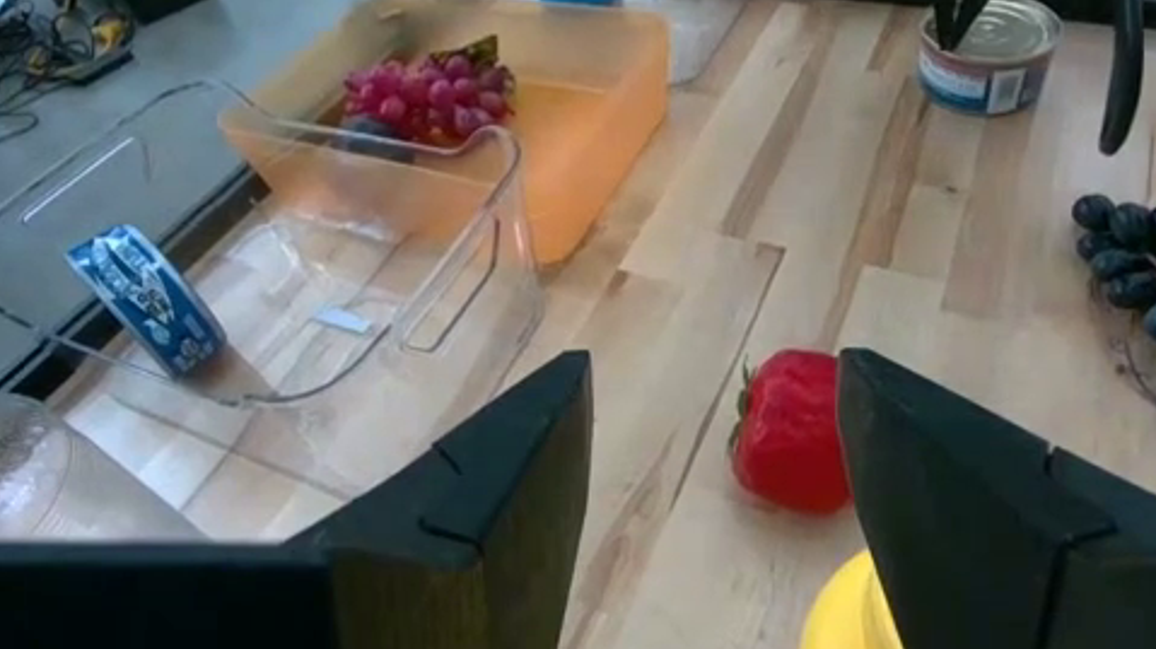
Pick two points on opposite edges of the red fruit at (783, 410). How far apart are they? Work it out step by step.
Physical size ≈ 6.3 cm
Edges: (777, 354), (794, 509)
Apparent size = √((794 − 777)² + (509 − 354)²) = 156 px
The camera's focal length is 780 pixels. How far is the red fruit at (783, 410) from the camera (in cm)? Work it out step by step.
Distance from the camera = focal length × physical size / apparent size = 780 × 6.3 / 156 = 31.5 cm
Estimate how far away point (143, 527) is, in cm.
28.2
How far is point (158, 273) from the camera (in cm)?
38.7
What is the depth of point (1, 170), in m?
2.222
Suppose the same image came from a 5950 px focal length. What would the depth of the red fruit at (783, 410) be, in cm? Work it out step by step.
Distance from the camera = focal length × physical size / apparent size = 5950 × 6.3 / 156 = 240.3 cm
